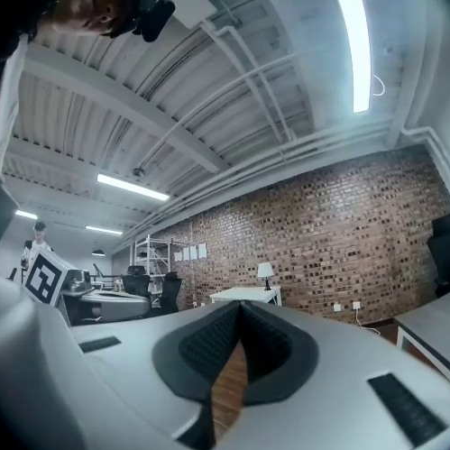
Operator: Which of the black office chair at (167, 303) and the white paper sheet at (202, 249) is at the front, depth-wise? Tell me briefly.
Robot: The black office chair is in front.
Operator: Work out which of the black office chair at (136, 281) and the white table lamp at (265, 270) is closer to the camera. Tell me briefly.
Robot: The white table lamp is closer to the camera.
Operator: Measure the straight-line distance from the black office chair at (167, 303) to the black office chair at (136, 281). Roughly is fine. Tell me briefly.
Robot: roughly 70cm
